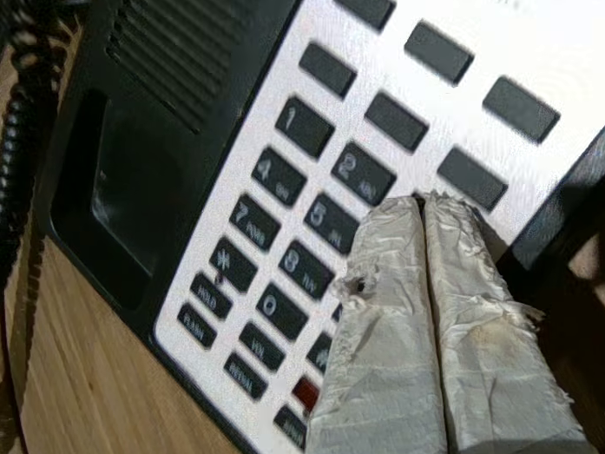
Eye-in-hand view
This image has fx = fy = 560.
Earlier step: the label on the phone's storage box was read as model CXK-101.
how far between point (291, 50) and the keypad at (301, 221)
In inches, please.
1.8 in
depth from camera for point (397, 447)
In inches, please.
2.8 in
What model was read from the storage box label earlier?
The label gave the model as CXK-101.
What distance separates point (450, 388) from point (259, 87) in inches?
4.2 in
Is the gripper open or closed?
The gripper is closed, or very nearly so.
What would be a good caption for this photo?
Taped gripper fingers over a desk phone's keypad
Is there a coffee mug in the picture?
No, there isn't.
